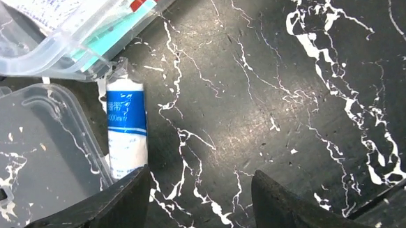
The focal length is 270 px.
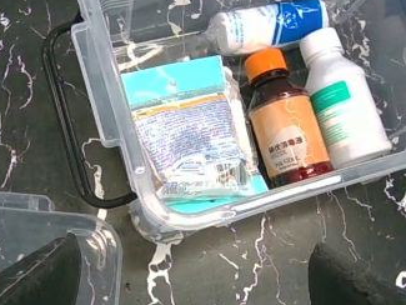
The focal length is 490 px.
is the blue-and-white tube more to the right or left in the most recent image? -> Right.
